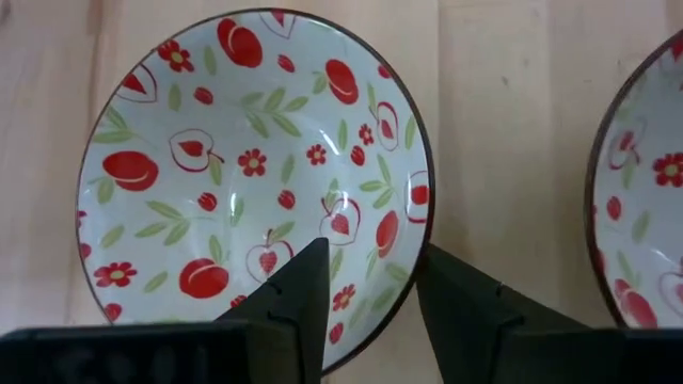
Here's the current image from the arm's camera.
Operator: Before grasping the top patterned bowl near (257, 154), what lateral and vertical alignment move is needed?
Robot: Left 0.051 meters, then up 0.018 meters.
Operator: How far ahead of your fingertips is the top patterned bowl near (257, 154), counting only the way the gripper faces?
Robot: 0.064 meters.
